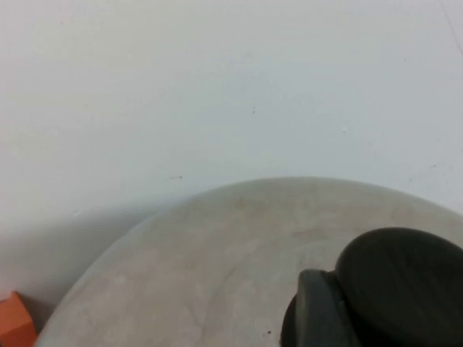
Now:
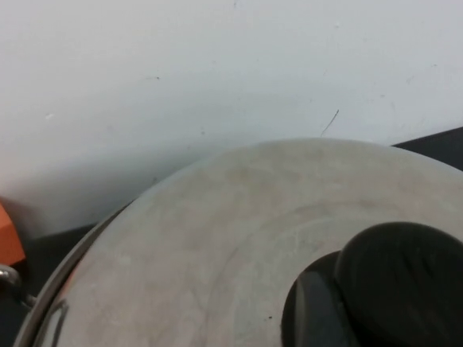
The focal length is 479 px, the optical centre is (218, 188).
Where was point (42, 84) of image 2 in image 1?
[75, 184]
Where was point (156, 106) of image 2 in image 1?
[177, 203]
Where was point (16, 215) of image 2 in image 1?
[36, 312]
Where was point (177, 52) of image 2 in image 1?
[200, 154]
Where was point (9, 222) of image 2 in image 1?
[29, 319]
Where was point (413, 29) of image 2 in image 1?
[413, 133]
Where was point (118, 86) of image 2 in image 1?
[145, 185]
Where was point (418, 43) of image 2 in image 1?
[419, 146]
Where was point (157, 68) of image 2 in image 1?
[181, 168]
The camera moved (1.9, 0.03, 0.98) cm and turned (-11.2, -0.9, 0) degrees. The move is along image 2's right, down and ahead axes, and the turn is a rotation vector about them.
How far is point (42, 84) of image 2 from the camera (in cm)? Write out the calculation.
In image 1: (75, 184)
Lens distortion: small
Corrected for the turn = (75, 184) rotated by (11.2, 0.9, 0) degrees = (80, 89)
Shift in x = 80 − 42 = 38 px
Pixels from centre = 80 − 218 = -138 px
Depth = (focal length × move right − pixels from centre × move ahead) ÷ shift = (479 × 1.9 − (-138) × 0.98) ÷ 38 = (910.1 − (-135.24)) ÷ 38 = 1045.34 ÷ 38 = 27.5 cm
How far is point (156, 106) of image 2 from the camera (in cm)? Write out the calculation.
In image 1: (177, 203)
Lens distortion: small
Corrected for the turn = (177, 203) rotated by (11.2, 0.9, 0) degrees = (184, 109)
Shift in x = 184 − 156 = 28 px
Pixels from centre = 184 − 218 = -34 px
Depth = (focal length × move right − pixels from centre × move ahead) ÷ shift = (479 × 1.9 − (-34) × 0.98) ÷ 28 = (910.1 − (-33.32)) ÷ 28 = 943.42 ÷ 28 = 33.7 cm
